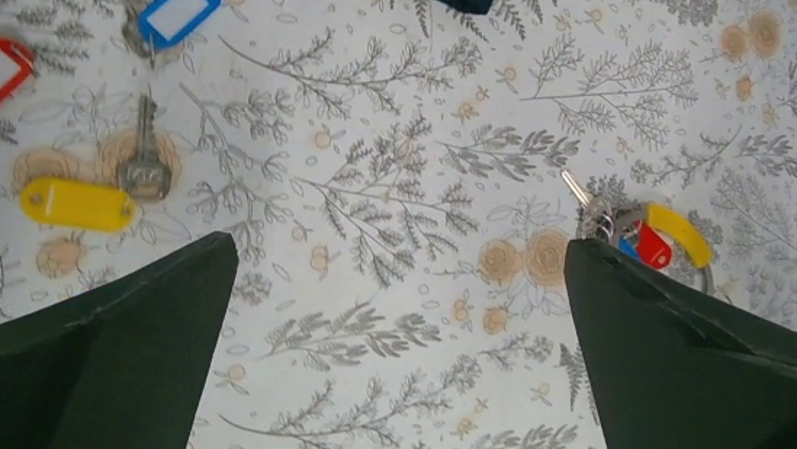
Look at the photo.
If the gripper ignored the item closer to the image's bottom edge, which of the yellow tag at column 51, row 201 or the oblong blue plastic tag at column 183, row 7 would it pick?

the oblong blue plastic tag

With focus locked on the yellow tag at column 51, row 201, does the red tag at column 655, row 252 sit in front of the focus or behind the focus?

behind the focus

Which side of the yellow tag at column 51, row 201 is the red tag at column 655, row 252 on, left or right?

right

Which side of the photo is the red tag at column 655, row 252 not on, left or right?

left

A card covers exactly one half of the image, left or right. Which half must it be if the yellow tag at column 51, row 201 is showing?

right

